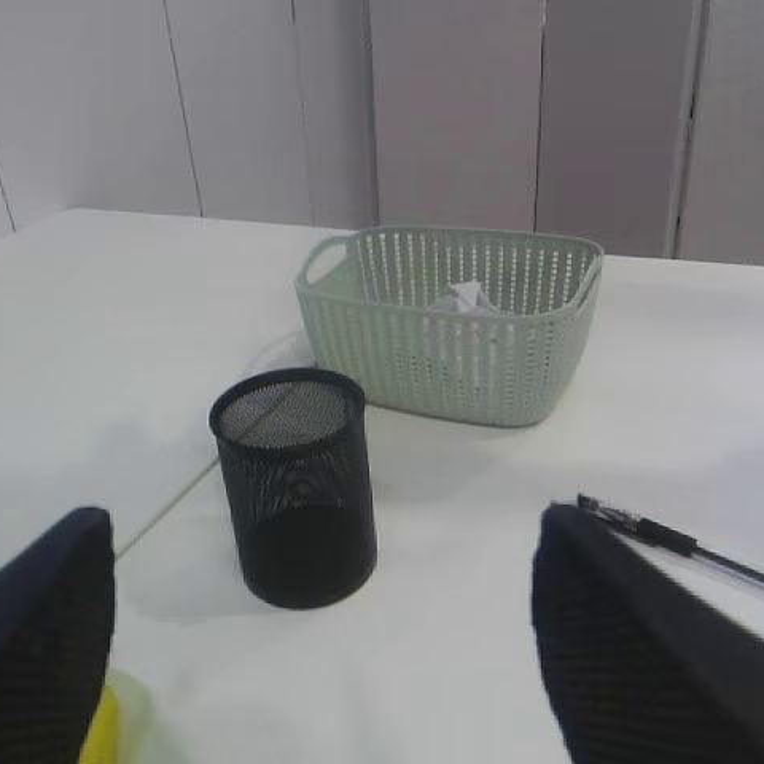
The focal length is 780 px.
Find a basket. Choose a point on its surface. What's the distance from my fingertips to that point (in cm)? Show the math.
Where the fingertips would meet: pixel (325, 561), depth ~ 12.0 cm
Basket: pixel (497, 366), depth ~ 52.6 cm
Ahead = object depth - fingertip depth = 52.6 - 12.0 = 40.6 cm
Right of the fingertips ~ 12.3 cm
Down from the fingertips ~ -2.4 cm
Distance = sqrt(ahead**2 + right**2 + down**2) = sqrt(40.6**2 + 12.3**2 + (-2.4)**2) = 42.5 cm
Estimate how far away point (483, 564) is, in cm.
44.4
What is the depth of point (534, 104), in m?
1.728
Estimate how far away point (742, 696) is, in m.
0.070
